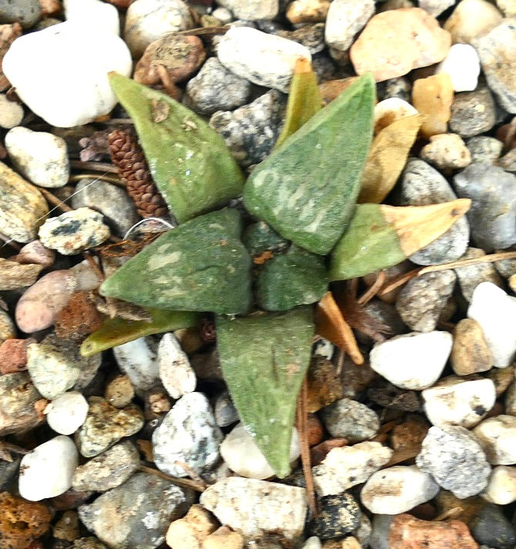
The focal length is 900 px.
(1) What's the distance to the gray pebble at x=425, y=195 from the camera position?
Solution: Somewhere near 15.1cm.
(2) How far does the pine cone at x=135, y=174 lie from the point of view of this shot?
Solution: That's 15.3cm.
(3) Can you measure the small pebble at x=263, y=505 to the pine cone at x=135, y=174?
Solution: It comes to 5.9cm.
